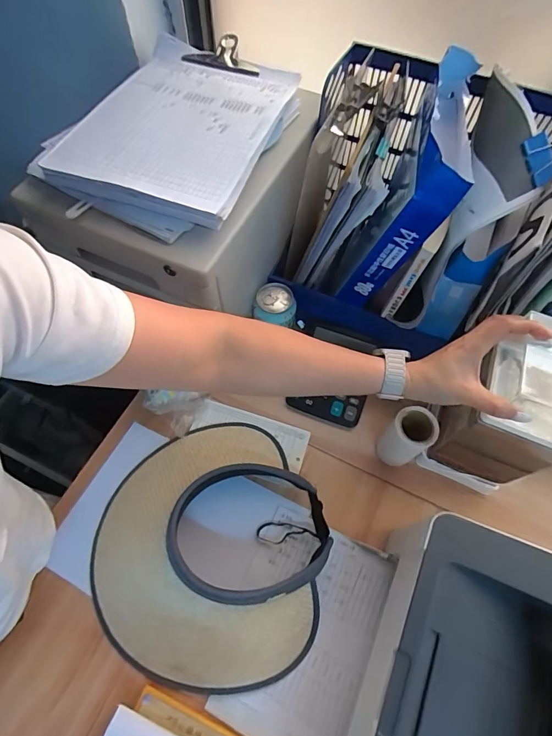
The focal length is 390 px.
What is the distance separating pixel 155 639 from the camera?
444mm

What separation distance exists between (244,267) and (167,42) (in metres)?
0.332

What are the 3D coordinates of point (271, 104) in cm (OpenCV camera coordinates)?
(-0.6, -33.5, 49.7)

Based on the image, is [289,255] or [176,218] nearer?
[176,218]

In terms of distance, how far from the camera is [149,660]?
448 mm

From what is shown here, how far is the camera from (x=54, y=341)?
0.241 metres

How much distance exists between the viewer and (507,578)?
358mm

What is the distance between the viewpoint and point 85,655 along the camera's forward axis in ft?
1.495

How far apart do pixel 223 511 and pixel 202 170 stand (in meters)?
0.429

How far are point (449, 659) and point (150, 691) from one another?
32.4cm

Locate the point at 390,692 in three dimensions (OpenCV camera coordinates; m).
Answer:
(0.097, 0.275, 0.332)

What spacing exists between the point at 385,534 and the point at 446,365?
26.2cm

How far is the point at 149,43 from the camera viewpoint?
601mm

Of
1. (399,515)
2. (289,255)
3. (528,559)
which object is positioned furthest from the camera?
(289,255)

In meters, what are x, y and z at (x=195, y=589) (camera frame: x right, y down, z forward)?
(-0.086, 0.236, 0.417)

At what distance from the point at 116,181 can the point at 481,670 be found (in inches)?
22.94

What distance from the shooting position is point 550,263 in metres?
0.400

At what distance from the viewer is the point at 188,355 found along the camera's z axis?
33.4 cm

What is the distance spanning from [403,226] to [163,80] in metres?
0.375

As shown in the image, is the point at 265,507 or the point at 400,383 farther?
the point at 265,507

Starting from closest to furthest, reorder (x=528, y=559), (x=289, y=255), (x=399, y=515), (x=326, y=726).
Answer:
(x=528, y=559), (x=326, y=726), (x=399, y=515), (x=289, y=255)

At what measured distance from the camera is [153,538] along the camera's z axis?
0.454 metres
